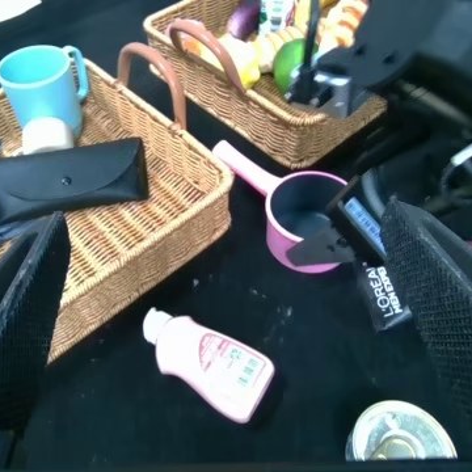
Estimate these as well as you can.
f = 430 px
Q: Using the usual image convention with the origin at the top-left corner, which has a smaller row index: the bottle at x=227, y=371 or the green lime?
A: the green lime
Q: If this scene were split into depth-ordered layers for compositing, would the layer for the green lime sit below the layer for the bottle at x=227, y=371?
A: yes
